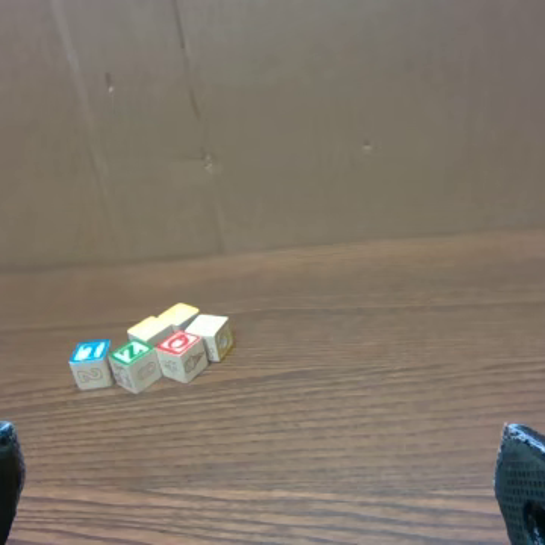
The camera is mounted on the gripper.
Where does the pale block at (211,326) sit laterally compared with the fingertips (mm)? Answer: left 42 mm
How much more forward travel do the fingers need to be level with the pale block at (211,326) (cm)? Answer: 30.4 cm
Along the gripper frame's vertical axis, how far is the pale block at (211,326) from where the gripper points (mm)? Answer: down 154 mm
